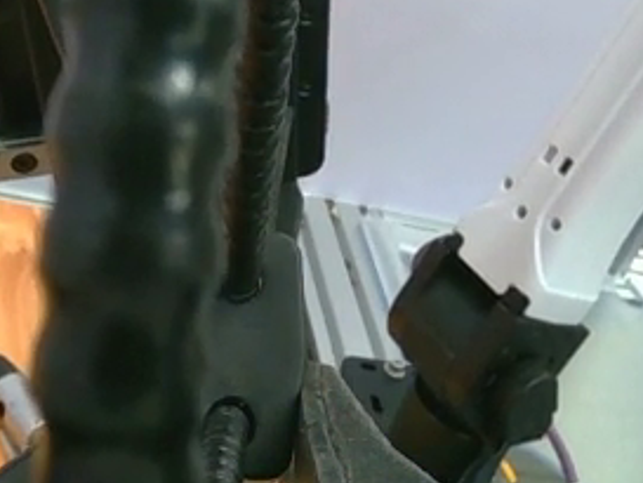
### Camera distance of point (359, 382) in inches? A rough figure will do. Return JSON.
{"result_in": 25}

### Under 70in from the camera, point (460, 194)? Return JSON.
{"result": true}

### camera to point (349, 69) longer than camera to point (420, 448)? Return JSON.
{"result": true}

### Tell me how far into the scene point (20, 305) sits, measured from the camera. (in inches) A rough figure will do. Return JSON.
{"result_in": 24}

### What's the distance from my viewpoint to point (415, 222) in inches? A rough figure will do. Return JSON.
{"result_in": 34}

